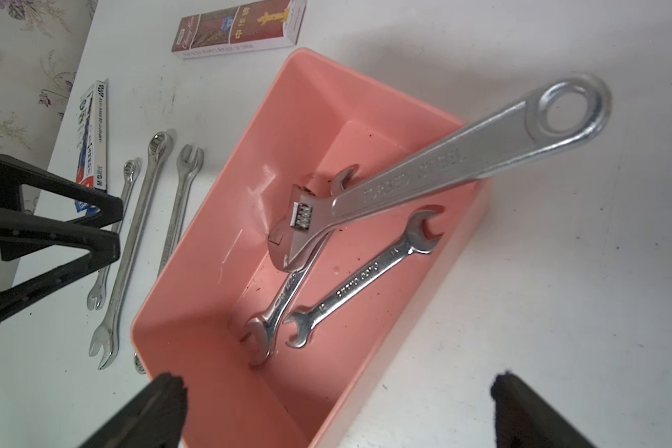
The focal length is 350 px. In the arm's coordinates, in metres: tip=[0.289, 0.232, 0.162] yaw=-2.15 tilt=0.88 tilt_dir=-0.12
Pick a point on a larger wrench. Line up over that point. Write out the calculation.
Larger wrench: pixel (160, 145)
Where the gripper would land: (442, 346)
Offset right in the picture ≈ -0.314 m
Offset up in the picture ≈ 0.200 m
Picture right, in the arm's axes = (cos(yaw), sin(yaw)) = (cos(-2.15), sin(-2.15)) = (-0.547, -0.837)
Picture up, in the arm's axes = (-sin(yaw), cos(yaw)) = (0.837, -0.547)
Move = offset right * picture right + offset up * picture up = -0.314 * (-0.547, -0.837) + 0.200 * (0.837, -0.547) = (0.339, 0.153) m
Goal = tip + move = (0.289, 0.232) + (0.339, 0.153) = (0.628, 0.385) m
Distance to move = sqrt(0.339^2 + 0.153^2) = 0.372 m
Lined up before moving (within 0.02 m)? 0.372 >= 0.02, so no
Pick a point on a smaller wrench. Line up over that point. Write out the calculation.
Smaller wrench: pixel (96, 297)
Where the gripper would land: (442, 346)
Offset right in the picture ≈ -0.397 m
Offset up in the picture ≈ 0.034 m
Picture right, in the arm's axes = (cos(yaw), sin(yaw)) = (cos(-2.15), sin(-2.15)) = (-0.547, -0.837)
Picture up, in the arm's axes = (-sin(yaw), cos(yaw)) = (0.837, -0.547)
Move = offset right * picture right + offset up * picture up = -0.397 * (-0.547, -0.837) + 0.034 * (0.837, -0.547) = (0.246, 0.314) m
Goal = tip + move = (0.289, 0.232) + (0.246, 0.314) = (0.535, 0.546) m
Distance to move = sqrt(0.246^2 + 0.314^2) = 0.399 m
Lined up before moving (within 0.02 m)? 0.399 >= 0.02, so no
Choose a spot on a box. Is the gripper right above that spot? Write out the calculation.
Box: pixel (252, 26)
Where the gripper would land: (442, 346)
Offset right in the picture ≈ -0.172 m
Offset up in the picture ≈ 0.301 m
Picture right, in the arm's axes = (cos(yaw), sin(yaw)) = (cos(-2.15), sin(-2.15)) = (-0.547, -0.837)
Picture up, in the arm's axes = (-sin(yaw), cos(yaw)) = (0.837, -0.547)
Move = offset right * picture right + offset up * picture up = -0.172 * (-0.547, -0.837) + 0.301 * (0.837, -0.547) = (0.346, -0.021) m
Goal = tip + move = (0.289, 0.232) + (0.346, -0.021) = (0.635, 0.211) m
Distance to move = sqrt(0.346^2 + (-0.021)^2) = 0.347 m
Lined up (within 0.02 m)? 0.347 >= 0.02, so no
